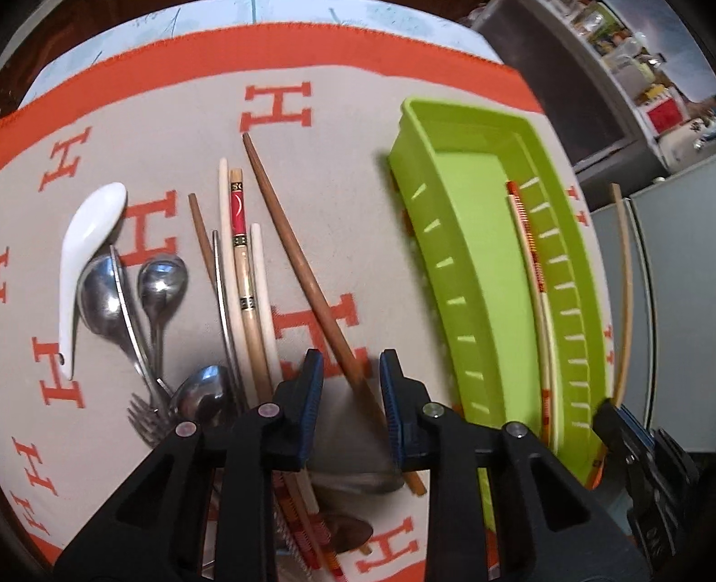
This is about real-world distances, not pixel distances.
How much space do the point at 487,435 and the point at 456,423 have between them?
13 millimetres

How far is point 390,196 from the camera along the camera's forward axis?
0.522ft

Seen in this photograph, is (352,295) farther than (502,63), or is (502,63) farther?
(502,63)

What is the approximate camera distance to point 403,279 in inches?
6.06

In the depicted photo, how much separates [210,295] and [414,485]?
0.157 metres

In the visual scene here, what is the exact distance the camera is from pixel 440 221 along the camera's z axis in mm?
130

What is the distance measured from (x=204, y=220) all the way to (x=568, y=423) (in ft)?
1.021

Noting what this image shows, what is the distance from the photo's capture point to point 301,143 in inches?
5.85

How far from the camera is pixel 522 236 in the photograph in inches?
7.04

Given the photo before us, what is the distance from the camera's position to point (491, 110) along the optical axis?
5.55 inches

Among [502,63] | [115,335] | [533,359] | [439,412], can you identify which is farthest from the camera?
[502,63]

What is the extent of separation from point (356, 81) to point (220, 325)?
192mm

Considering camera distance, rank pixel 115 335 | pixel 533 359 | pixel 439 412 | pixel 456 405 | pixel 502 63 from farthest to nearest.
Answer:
pixel 502 63 > pixel 533 359 > pixel 456 405 > pixel 115 335 > pixel 439 412

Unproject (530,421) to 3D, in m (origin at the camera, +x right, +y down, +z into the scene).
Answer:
(0.133, 0.102, 0.167)

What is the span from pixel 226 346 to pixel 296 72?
19.1 centimetres

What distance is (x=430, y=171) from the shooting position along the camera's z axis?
0.403ft

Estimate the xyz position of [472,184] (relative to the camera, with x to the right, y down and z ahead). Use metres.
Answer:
(0.083, -0.075, 0.178)

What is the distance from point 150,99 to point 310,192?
0.151 metres

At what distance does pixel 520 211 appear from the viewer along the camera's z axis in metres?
0.181

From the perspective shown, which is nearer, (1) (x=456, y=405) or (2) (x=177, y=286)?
(2) (x=177, y=286)

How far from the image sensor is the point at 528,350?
17.3 cm

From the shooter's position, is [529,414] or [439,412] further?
[529,414]

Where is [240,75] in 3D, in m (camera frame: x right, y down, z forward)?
(-0.084, -0.154, 0.143)
